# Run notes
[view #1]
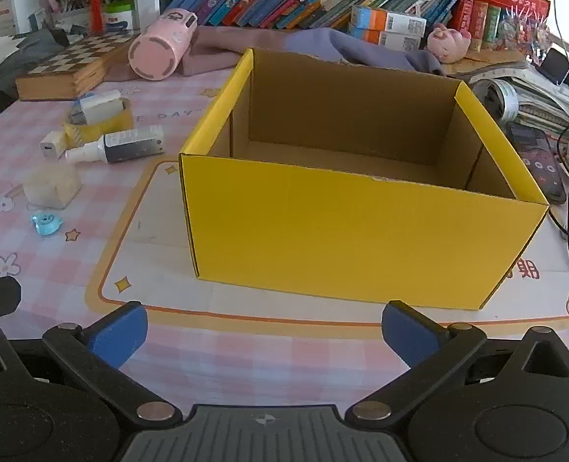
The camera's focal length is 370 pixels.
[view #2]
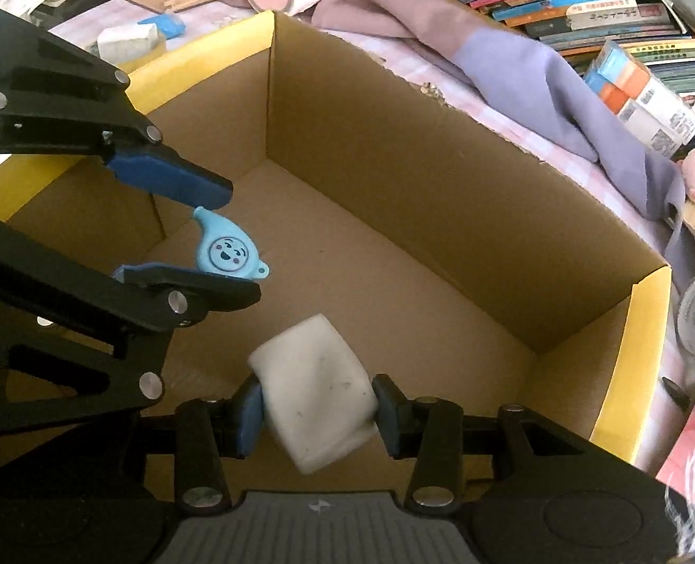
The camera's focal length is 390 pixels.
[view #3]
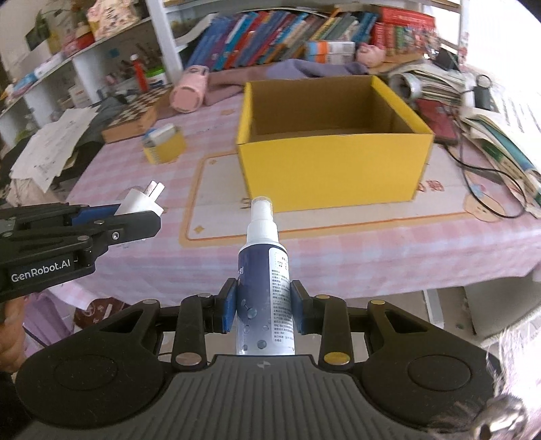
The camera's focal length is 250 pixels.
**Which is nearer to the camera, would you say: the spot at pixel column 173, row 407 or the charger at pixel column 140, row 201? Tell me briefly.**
Pretty sure it's the spot at pixel column 173, row 407.

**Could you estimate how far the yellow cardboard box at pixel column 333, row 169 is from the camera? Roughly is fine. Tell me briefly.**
Its depth is about 11 inches.

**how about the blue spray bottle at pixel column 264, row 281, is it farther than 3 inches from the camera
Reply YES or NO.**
YES

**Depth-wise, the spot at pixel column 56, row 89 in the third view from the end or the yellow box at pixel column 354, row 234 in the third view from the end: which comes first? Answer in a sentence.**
The yellow box at pixel column 354, row 234 in the third view from the end is closer.

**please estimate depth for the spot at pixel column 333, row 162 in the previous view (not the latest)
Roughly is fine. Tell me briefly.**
About 9 inches.

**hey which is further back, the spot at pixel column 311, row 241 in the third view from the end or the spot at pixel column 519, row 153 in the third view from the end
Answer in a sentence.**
The spot at pixel column 519, row 153 in the third view from the end, it's more distant.

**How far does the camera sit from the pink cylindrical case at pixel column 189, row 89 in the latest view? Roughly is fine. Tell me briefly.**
22 inches, roughly.

